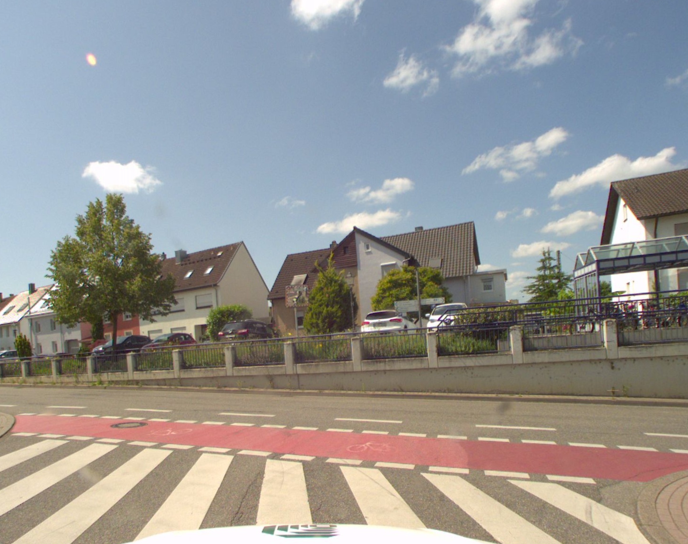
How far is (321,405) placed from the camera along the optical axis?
1237 centimetres

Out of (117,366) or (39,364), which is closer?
(117,366)

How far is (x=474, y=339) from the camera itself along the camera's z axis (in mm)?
15387

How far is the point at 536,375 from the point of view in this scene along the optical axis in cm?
1477

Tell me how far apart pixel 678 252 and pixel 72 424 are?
1881cm

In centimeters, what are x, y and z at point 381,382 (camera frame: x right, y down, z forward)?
(127, 378, 1577)

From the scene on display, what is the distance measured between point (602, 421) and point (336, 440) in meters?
6.39

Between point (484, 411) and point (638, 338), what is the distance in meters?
6.32

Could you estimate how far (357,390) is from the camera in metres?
15.6

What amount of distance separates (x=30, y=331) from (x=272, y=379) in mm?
56741

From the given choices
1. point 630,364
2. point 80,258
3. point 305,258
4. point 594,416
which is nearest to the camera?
point 594,416

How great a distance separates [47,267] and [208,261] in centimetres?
2728

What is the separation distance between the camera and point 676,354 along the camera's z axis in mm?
14068

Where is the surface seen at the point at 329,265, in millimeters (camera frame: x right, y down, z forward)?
(-1207, -422, 34592)

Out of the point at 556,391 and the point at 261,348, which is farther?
the point at 261,348

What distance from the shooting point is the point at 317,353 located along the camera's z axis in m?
16.7

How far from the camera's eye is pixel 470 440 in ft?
25.6

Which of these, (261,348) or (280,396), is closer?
(280,396)

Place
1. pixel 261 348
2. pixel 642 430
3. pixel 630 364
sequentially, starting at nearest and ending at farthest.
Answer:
pixel 642 430 → pixel 630 364 → pixel 261 348

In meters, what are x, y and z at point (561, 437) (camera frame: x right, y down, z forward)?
(3.76, 2.87, 8.14)

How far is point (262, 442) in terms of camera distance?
717cm

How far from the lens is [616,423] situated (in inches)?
395

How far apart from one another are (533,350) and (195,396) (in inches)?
433
